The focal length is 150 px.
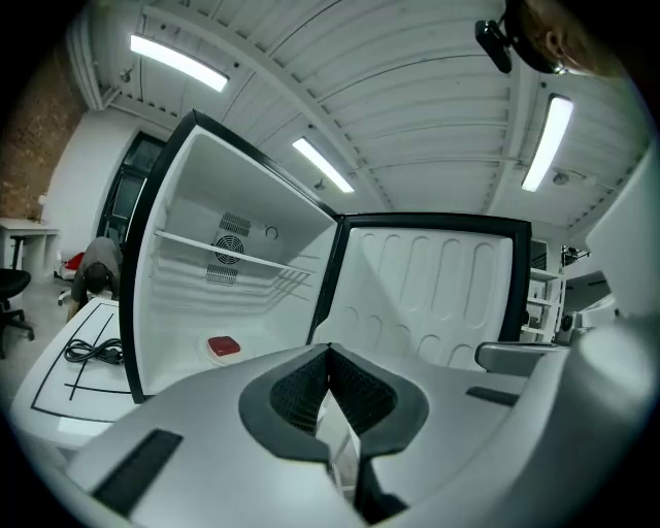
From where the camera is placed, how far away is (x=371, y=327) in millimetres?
312

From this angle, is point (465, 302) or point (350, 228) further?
point (350, 228)

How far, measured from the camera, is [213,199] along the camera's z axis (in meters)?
0.34

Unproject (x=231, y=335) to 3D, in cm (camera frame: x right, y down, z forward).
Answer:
(-30.1, 22.0, 41.0)

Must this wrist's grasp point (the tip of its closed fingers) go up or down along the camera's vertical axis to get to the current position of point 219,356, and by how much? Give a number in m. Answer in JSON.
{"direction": "down", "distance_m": 0.165}

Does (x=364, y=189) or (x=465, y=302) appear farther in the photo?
(x=364, y=189)

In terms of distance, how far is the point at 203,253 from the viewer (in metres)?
0.34

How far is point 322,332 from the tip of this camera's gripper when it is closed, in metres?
0.27

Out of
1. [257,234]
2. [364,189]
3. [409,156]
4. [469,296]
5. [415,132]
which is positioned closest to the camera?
[469,296]

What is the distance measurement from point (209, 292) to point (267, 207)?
28.4 cm

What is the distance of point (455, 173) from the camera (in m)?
1.68

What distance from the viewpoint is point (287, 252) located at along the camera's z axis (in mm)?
514

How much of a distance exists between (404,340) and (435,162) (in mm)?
2426

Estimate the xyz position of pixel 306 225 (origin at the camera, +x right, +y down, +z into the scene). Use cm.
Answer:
(-6.8, -11.6, 45.5)

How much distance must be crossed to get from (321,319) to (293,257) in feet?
0.71

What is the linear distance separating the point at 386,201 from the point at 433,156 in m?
1.42

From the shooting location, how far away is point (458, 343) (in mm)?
205

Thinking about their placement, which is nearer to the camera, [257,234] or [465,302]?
[465,302]

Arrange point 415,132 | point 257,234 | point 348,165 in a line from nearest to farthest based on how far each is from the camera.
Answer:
point 257,234 → point 415,132 → point 348,165

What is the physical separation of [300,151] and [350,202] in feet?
6.63

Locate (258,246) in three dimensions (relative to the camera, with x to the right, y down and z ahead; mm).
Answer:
(-227, -55, 470)

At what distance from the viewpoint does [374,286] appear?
1.081ft

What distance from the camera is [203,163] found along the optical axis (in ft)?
0.67

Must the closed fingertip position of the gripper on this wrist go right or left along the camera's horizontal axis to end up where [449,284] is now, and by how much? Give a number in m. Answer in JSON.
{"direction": "right", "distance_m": 0.205}

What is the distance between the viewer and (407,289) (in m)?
0.29

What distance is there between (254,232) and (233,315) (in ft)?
0.88

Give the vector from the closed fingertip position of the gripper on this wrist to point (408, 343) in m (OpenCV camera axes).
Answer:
(0.141, 0.098, 0.149)
